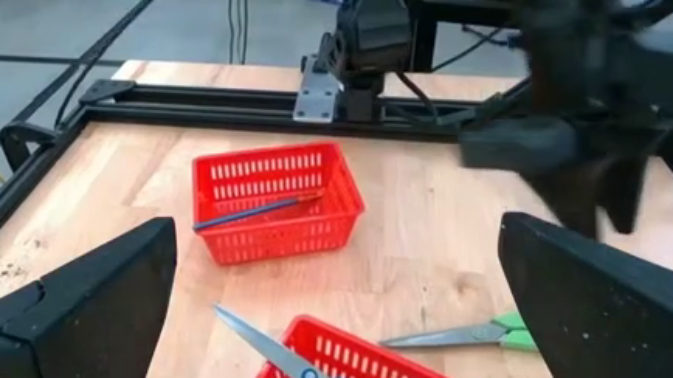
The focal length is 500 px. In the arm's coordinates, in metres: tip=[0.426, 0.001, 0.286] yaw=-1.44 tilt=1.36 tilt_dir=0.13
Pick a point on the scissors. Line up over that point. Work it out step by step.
Scissors: pixel (506, 332)
Spot straight below the gripper: below the image
Offset right in the image ≈ 0.164 m
Offset up in the image ≈ 0.179 m
Image right, in the arm's axes = (cos(yaw), sin(yaw)) = (cos(-1.44), sin(-1.44)) = (0.130, -0.991)
Image up, in the arm's axes = (-sin(yaw), cos(yaw)) = (0.991, 0.130)
Move = offset right × image right + offset up × image up = 0.164 × (0.130, -0.991) + 0.179 × (0.991, 0.130) = (0.199, -0.139) m
Target = tip + move = (0.426, 0.001) + (0.199, -0.139) = (0.625, -0.138) m
Length of the move = √(0.199² + (-0.139)²) = 0.243 m
Already lined up (within 0.02 m)? 0.243 ≥ 0.02, so no
